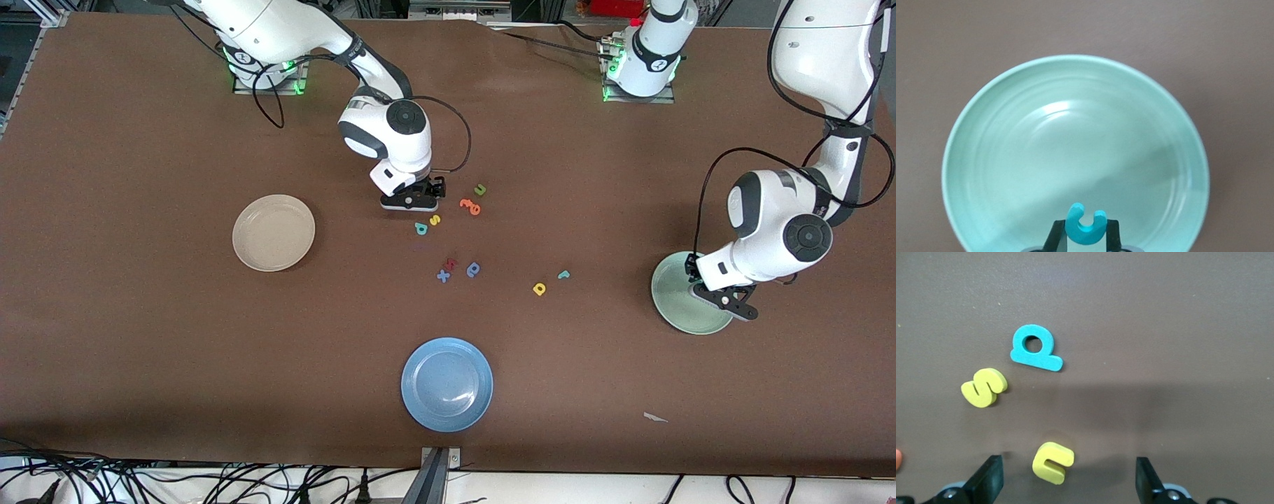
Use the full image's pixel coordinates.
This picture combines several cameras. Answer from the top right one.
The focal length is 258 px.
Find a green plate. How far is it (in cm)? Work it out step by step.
Pixel: (1019, 141)
Edge pixels: (942, 161), (1205, 156)
Size in pixels = √((1205 - 942)² + (161 - 156)²) = 263 px
True size ≈ 19.0 cm
Depth = focal length · true size / size in pixels = 258 · 19.0 / 263 = 18.6 cm
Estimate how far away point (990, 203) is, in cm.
20.8
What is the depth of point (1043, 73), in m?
0.18
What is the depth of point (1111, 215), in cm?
21.1
